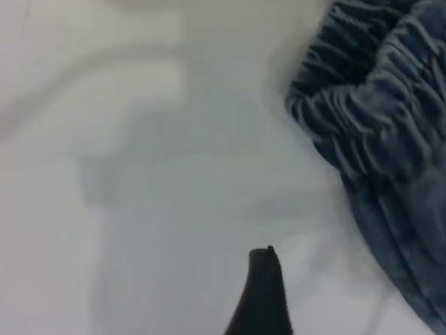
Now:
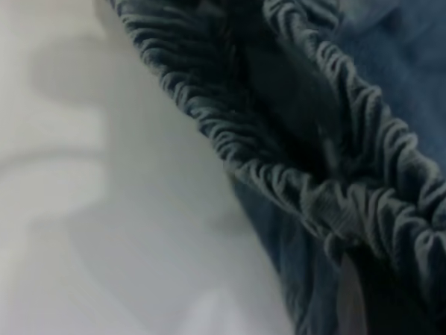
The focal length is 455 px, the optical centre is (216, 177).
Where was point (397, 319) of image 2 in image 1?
on the gripper
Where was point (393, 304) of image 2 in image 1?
on the gripper
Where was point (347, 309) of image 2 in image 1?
on the gripper
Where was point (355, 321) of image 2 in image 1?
on the gripper
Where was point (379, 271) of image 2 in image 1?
on the gripper
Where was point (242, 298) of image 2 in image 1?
out of view
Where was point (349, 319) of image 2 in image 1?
on the gripper
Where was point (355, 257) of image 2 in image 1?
on the gripper
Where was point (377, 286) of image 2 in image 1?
on the gripper
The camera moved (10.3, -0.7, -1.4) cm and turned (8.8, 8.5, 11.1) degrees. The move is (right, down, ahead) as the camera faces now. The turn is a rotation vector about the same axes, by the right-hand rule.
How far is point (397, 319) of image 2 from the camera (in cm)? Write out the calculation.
Same point in image 1: it moves with the camera, so can't triangulate
Estimated depth ≈ 9.2 cm
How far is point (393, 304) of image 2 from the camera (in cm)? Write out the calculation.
Same point in image 1: it moves with the camera, so can't triangulate
Estimated depth ≈ 9.8 cm
